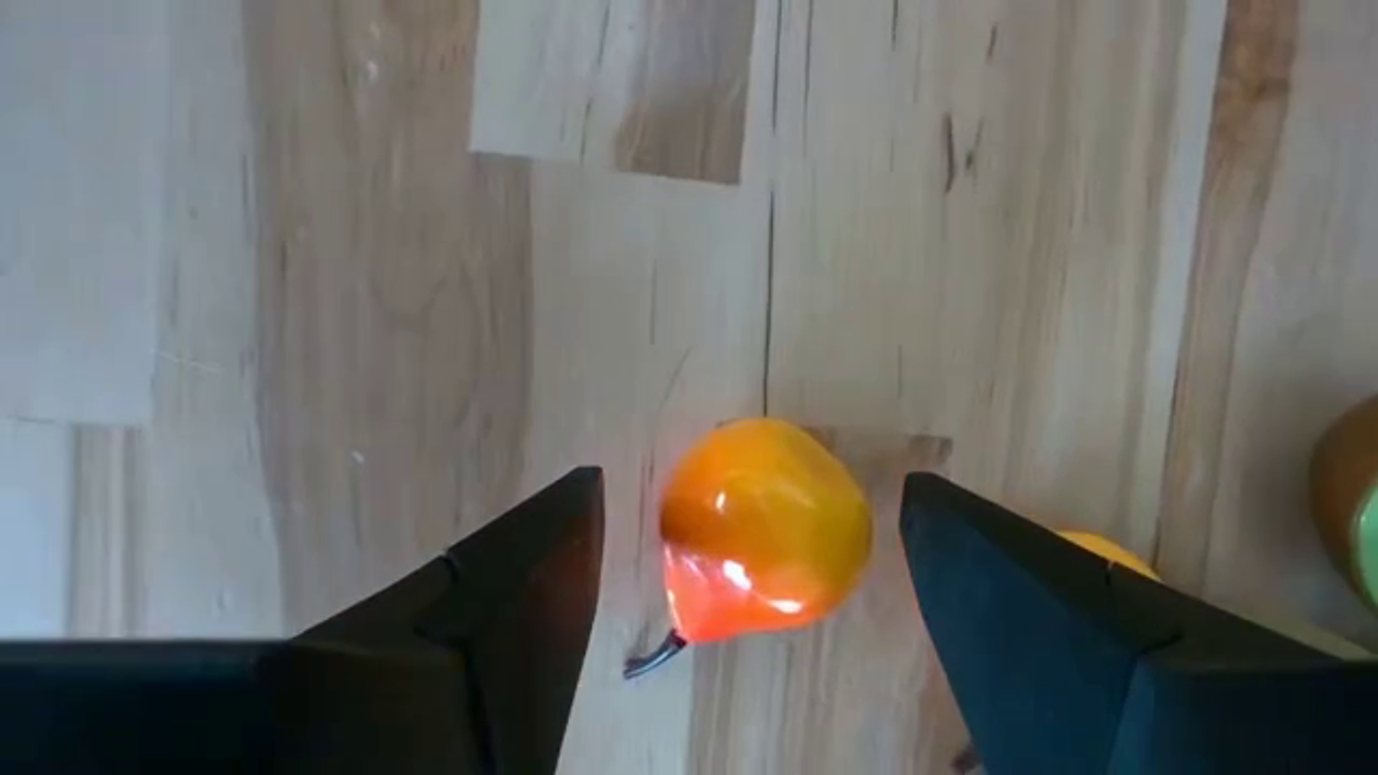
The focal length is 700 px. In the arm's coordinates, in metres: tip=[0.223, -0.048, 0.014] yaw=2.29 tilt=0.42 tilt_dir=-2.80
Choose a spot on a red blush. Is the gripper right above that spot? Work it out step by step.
Red blush: pixel (763, 530)
Spot straight below the gripper: (758, 514)
Gap right in the picture ≈ -0.003 m
Gap up in the picture ≈ 0.000 m
Picture right, in the arm's axes = (cos(yaw), sin(yaw)) = (cos(2.29), sin(2.29)) = (-0.659, 0.752)
Picture up, in the arm's axes = (-sin(yaw), cos(yaw)) = (-0.752, -0.659)
Move = gap right × picture right + gap up × picture up = -0.003 × (-0.659, 0.752) + 0.000 × (-0.752, -0.659) = (0.002, -0.002) m
Target = tip + move = (0.223, -0.048) + (0.002, -0.002) = (0.225, -0.050) m
Distance to move = √(0.002² + (-0.002)²) = 0.003 m
Lined up (within 0.02 m)? 0.003 < 0.02, so yes
